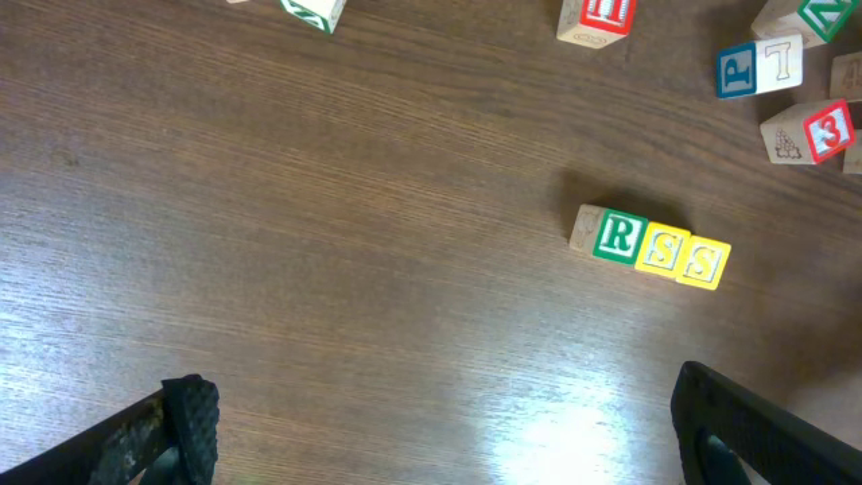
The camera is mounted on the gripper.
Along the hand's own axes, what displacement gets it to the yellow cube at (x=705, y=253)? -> 17.1 cm to the right / 5.3 cm down / 16.9 cm forward.
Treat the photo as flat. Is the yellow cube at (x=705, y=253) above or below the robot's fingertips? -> Above.
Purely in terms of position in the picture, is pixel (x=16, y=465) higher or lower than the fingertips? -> Lower.
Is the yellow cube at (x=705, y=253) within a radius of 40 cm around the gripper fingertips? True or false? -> True.
